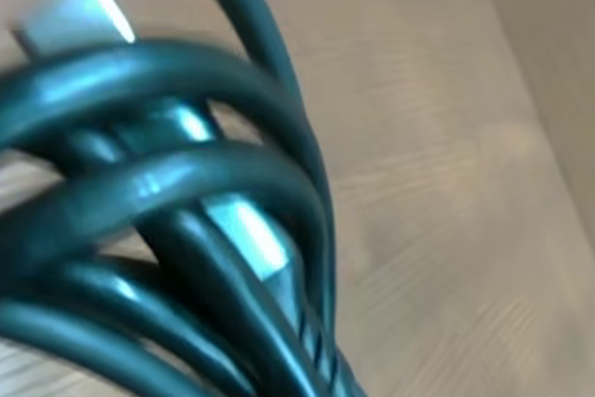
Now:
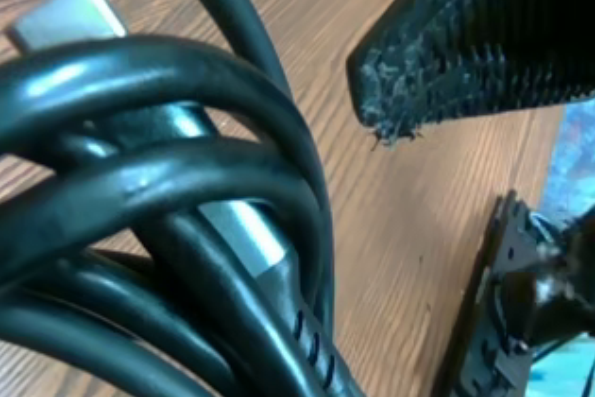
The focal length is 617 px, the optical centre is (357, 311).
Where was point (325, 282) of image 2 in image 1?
on the gripper
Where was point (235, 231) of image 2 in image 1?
moved
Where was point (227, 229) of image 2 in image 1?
moved
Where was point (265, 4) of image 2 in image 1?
[413, 281]
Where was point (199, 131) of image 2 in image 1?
on the gripper
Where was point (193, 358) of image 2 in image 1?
on the gripper
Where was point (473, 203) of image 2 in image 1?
out of view
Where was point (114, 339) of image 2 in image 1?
on the gripper
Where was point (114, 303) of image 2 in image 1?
on the gripper
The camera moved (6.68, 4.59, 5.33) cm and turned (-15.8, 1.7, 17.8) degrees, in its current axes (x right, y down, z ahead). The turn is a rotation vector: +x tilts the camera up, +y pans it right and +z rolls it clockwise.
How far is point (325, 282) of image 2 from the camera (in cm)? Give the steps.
In image 1: it moves with the camera, so can't triangulate
Depth ≈ 8.6 cm
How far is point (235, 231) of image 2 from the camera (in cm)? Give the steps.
In image 1: it moved, so can't triangulate
Depth ≈ 7.1 cm
